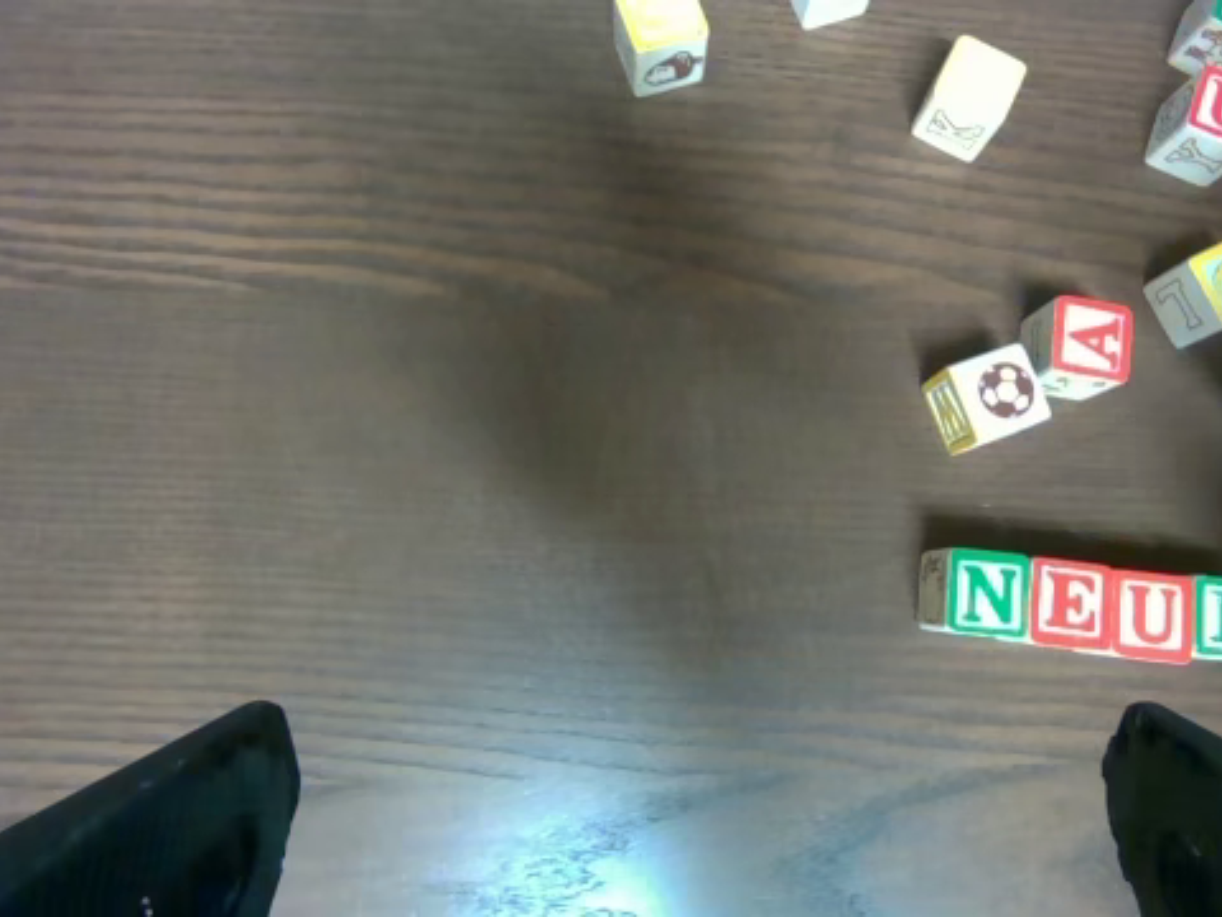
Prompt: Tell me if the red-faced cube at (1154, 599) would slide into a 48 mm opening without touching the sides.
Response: yes

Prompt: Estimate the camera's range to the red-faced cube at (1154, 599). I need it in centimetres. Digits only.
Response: 29

